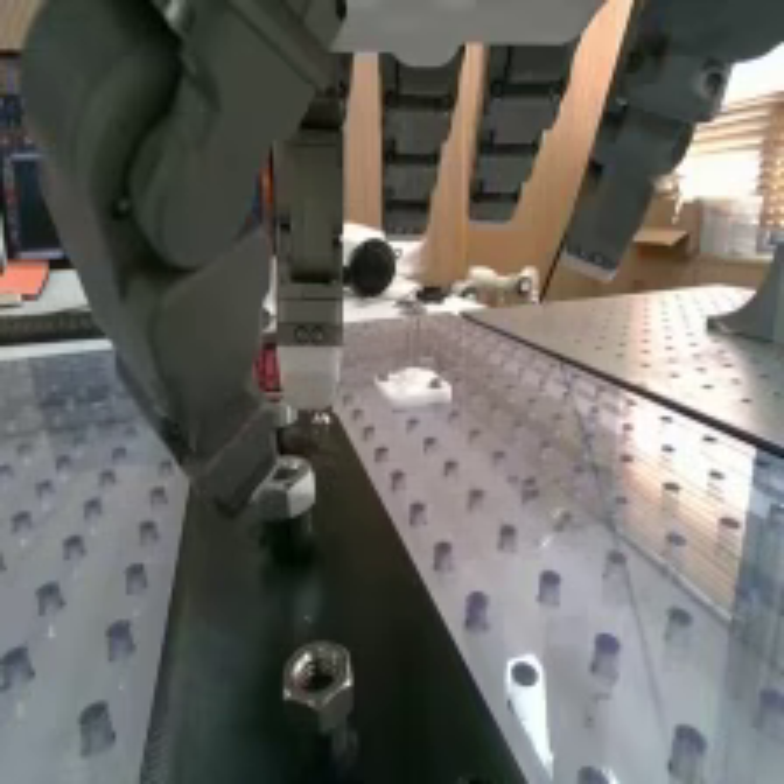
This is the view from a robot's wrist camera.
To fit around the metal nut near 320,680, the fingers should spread 0.012 m.
